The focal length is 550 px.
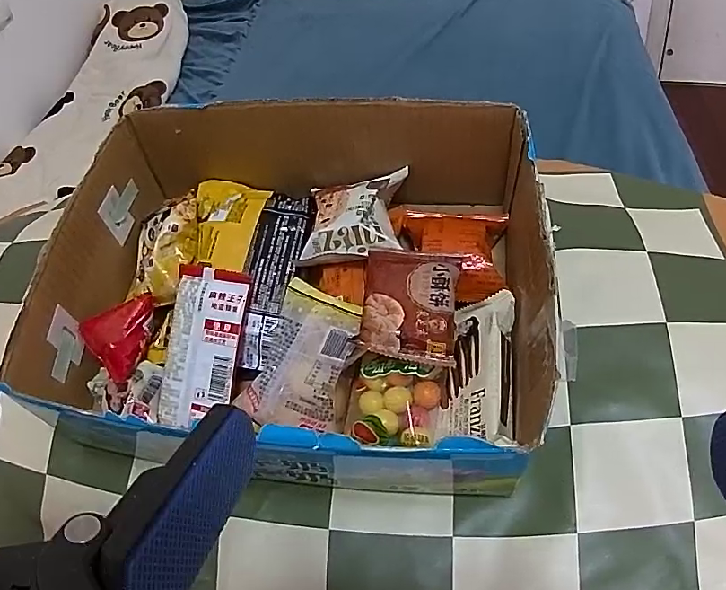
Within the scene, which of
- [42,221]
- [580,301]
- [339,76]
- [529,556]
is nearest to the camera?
[529,556]

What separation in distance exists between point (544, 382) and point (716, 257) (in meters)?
0.249

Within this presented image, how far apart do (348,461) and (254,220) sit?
8.51 inches

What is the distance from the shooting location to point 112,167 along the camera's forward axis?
1.363 ft

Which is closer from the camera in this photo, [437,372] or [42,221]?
[437,372]

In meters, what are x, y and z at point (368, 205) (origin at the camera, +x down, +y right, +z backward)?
(-0.062, 0.003, -0.387)

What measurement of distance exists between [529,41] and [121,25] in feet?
3.517

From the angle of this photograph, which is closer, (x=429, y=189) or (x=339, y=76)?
(x=429, y=189)

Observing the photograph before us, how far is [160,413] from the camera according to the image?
1.206 ft

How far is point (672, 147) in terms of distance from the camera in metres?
0.882

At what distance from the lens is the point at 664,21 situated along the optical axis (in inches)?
58.51

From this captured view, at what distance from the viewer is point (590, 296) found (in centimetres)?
38.4

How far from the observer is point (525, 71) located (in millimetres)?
1079

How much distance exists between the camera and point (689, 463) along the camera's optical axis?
11.93 inches

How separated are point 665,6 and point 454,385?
1.744 m

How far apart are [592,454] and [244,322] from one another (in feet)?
0.808

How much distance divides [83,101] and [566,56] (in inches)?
45.73

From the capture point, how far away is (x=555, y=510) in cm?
31.2

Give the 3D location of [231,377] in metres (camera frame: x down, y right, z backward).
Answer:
(0.056, -0.090, -0.367)

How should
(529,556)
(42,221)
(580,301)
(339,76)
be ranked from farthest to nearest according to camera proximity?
(339,76) > (42,221) > (580,301) > (529,556)

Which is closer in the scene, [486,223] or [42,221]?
[486,223]

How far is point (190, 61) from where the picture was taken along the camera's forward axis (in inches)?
53.54

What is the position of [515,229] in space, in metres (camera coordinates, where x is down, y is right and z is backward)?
(-0.046, 0.108, -0.383)
